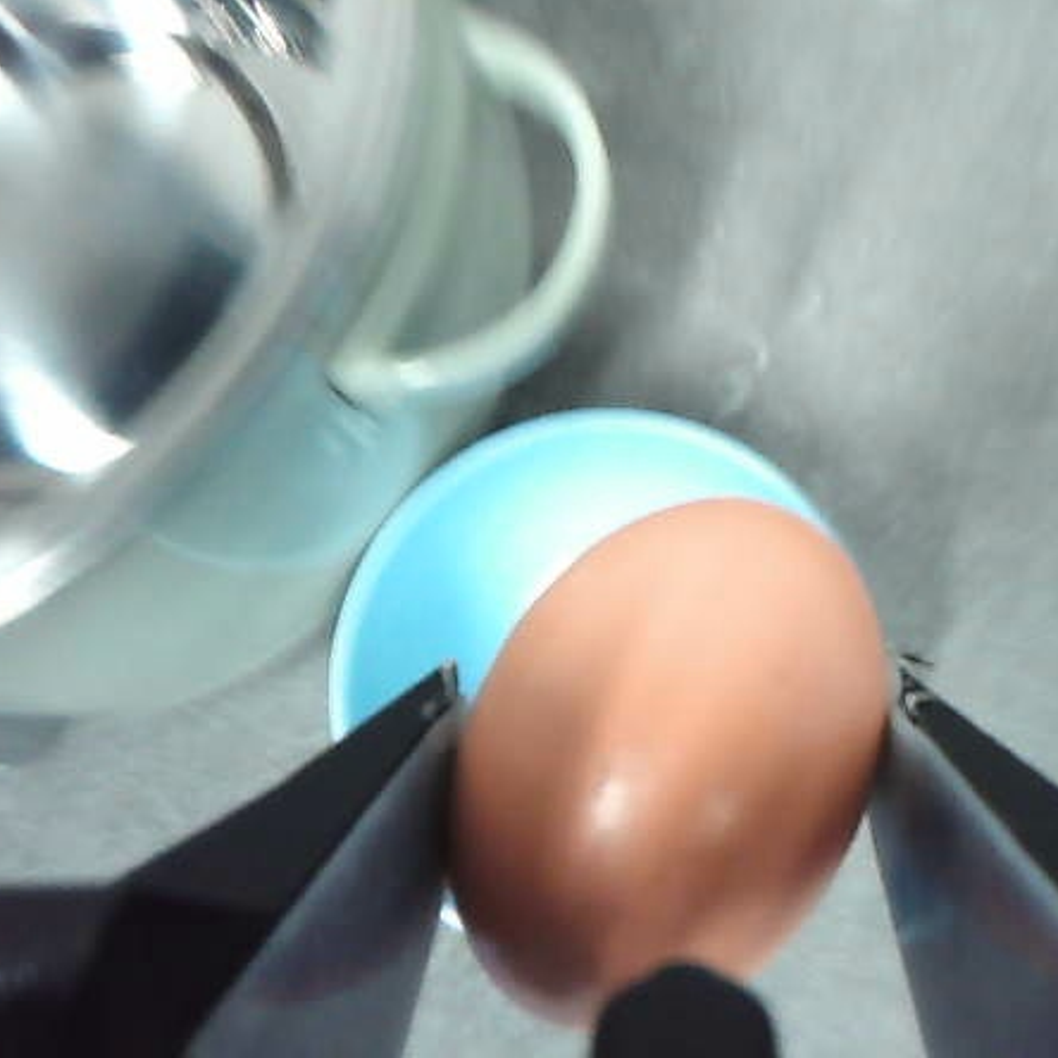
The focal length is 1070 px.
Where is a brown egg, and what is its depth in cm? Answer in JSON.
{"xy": [673, 747], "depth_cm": 9.6}
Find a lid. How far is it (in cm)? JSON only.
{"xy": [132, 110], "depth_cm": 28.9}
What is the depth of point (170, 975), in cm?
6.4
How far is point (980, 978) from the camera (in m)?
0.095
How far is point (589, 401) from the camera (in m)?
0.303
